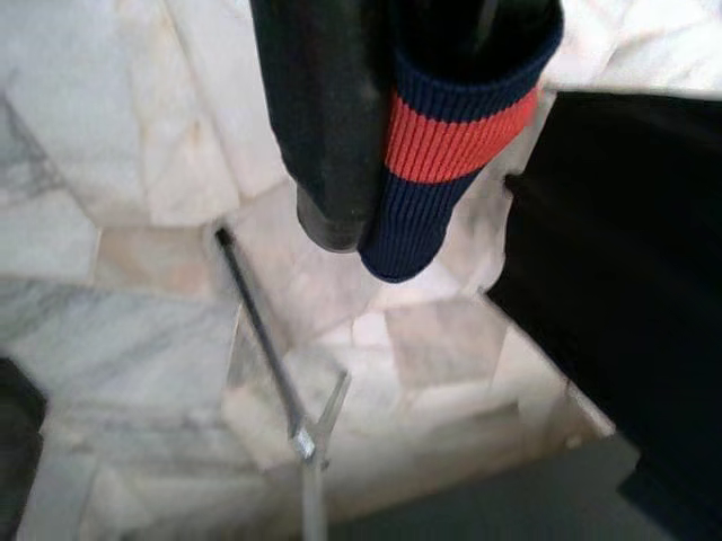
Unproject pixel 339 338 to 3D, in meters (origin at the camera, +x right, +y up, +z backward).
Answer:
(-0.047, -0.131, -0.963)

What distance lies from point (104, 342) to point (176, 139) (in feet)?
1.397

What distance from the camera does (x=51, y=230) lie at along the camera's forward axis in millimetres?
743

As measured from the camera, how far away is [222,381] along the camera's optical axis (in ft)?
3.152

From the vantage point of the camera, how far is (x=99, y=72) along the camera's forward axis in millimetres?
646

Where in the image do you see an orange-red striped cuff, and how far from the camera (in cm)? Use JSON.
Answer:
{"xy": [452, 127], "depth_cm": 5.7}

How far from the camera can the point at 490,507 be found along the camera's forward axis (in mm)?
864

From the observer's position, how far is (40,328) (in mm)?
826

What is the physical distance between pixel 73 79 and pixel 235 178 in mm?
259

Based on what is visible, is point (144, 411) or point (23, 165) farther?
point (144, 411)

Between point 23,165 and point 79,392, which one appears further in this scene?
point 79,392

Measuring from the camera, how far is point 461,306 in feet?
3.229

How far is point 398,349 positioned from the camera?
1.014 meters

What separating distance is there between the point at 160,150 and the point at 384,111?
2.456ft

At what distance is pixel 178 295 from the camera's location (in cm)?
84.5

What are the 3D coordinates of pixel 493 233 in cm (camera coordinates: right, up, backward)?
(26.6, 8.7, -90.8)

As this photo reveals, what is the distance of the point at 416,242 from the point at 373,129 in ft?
0.084

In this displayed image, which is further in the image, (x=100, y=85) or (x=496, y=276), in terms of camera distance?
(x=496, y=276)
